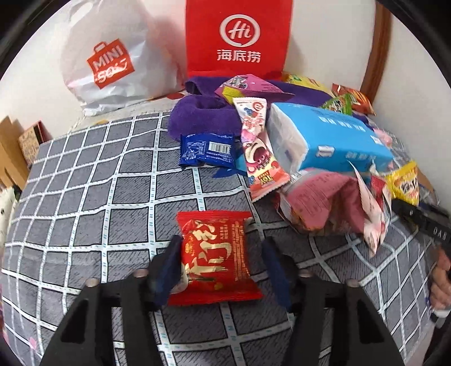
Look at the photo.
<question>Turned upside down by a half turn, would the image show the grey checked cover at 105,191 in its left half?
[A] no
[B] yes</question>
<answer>A</answer>
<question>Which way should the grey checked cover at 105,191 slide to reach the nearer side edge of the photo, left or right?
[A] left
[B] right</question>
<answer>A</answer>
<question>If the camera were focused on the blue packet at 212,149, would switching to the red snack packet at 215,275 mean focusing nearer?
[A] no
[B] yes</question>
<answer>B</answer>
